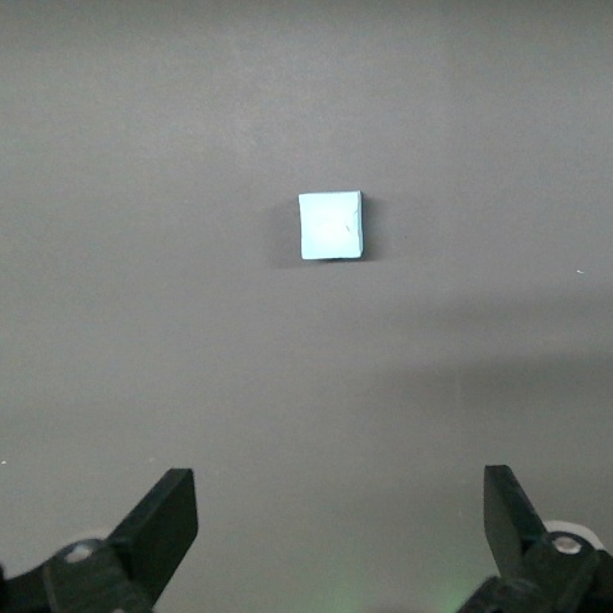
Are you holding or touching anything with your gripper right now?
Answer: No, my gripper is open and there is nothing between its fingers.
If we only count the gripper's forward direction, how far is the blue block at (331, 225) from the fingertips? I need it in cm. Just the number.
Answer: 32.9
How much should the claw move across and up or down to aim at the blue block at (331, 225)? I need it in cm. Just the number. Count right and down as positive.
Answer: -3.1, -11.8
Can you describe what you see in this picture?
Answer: I see a small pale blue block on a plain grey surface, with the two black fingers of my open gripper at the bottom corners.
